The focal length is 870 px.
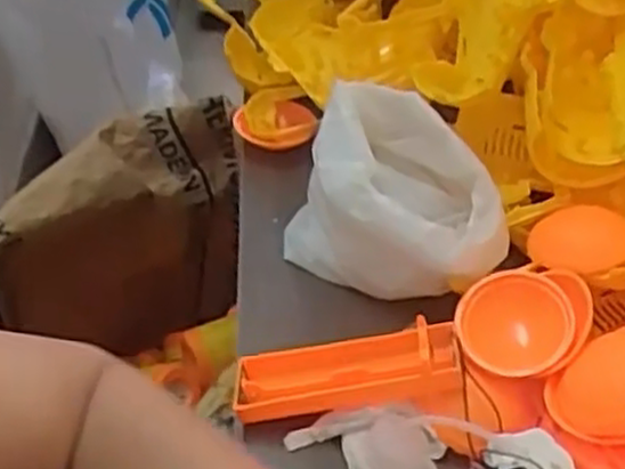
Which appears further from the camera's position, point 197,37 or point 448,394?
point 197,37

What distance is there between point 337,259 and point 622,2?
22.0 cm

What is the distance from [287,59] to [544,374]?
30.0 cm

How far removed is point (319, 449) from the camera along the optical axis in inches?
16.83

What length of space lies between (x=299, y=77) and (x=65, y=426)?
33.0 cm

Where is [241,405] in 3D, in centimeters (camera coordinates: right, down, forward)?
(-3.4, 8.2, 42.3)

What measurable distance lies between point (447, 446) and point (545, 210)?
0.14m

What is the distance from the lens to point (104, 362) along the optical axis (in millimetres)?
353

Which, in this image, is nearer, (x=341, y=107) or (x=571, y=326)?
(x=571, y=326)

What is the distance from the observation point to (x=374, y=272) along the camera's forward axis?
474 mm

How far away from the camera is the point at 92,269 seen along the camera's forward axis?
0.80m

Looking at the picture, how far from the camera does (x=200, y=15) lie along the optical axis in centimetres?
198.0

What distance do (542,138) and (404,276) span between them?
4.05 inches

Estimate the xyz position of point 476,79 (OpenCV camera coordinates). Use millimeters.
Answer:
(94, -89, 496)

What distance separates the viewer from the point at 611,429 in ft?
1.25

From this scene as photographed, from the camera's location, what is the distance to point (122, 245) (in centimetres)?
82.9

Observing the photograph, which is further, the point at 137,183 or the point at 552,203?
the point at 137,183

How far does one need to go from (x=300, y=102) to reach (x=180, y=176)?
266 millimetres

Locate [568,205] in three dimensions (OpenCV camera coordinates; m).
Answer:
(0.138, -0.015, 0.465)

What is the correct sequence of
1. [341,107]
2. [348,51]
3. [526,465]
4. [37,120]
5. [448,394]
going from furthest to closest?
[37,120], [348,51], [341,107], [448,394], [526,465]

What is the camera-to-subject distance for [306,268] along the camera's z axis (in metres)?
0.51

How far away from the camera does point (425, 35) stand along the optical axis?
0.54m

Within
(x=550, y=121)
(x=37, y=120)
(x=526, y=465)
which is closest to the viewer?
(x=526, y=465)
